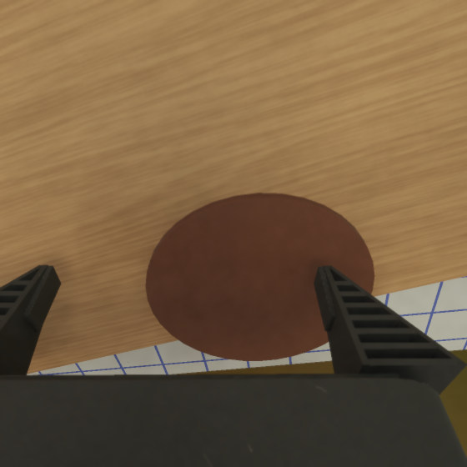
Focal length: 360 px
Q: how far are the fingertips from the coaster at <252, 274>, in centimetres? 2.7 cm.
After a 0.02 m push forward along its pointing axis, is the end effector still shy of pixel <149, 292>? No.
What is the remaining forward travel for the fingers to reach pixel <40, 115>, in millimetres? 17 mm.
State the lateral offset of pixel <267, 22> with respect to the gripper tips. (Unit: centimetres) Right by 2.6 cm.
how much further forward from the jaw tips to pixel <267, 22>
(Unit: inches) 0.8 in.
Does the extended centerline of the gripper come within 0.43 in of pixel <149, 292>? No.
